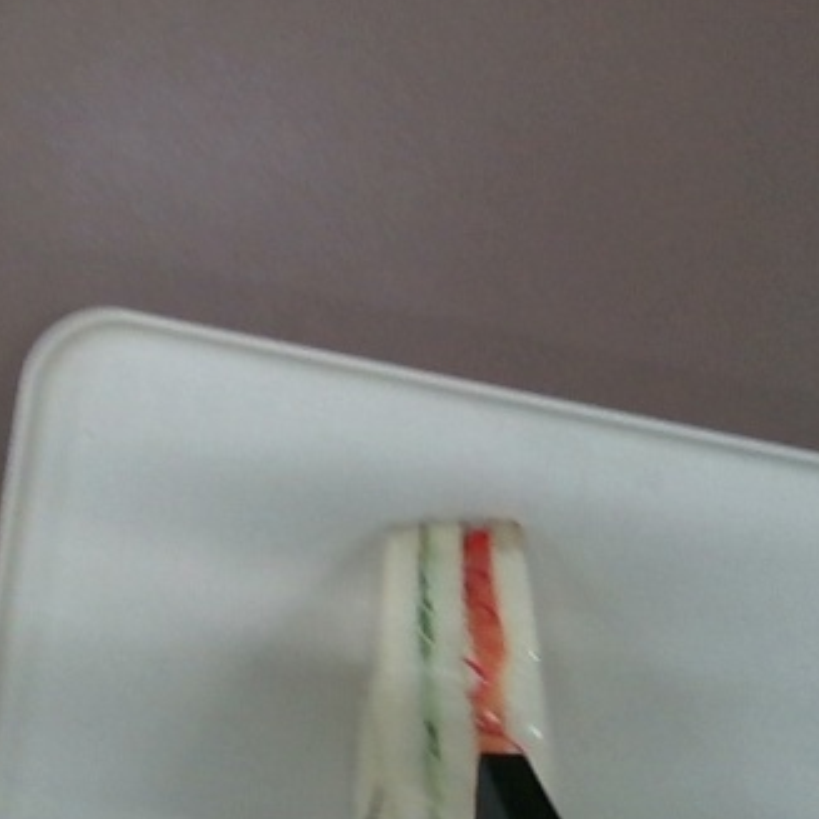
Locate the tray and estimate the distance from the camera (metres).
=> [189, 564], 0.366 m
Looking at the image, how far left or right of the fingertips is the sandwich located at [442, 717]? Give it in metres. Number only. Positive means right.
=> +0.068
